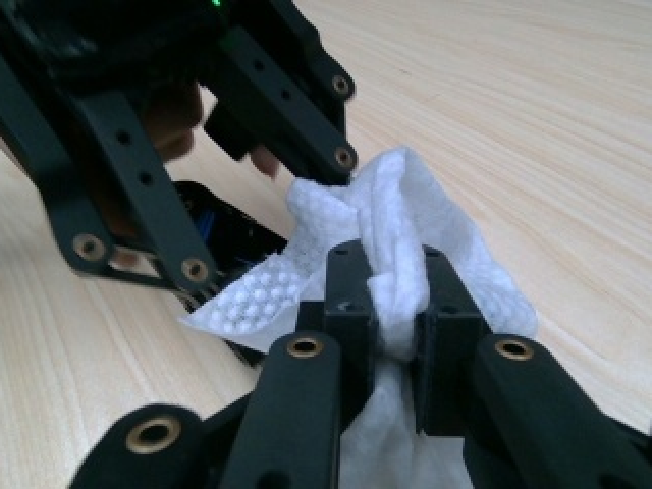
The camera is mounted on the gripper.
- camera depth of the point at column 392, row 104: 313 millimeters
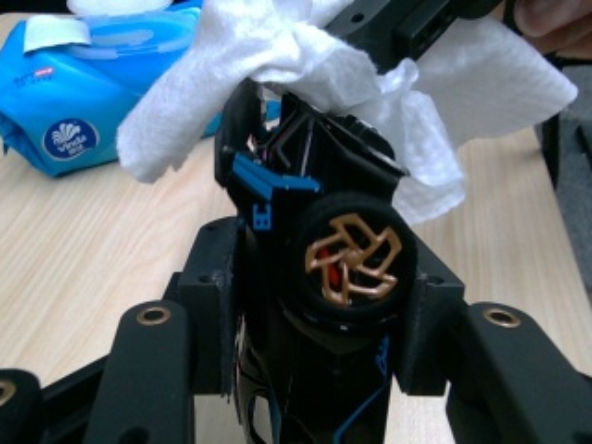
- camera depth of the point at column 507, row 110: 123 millimeters
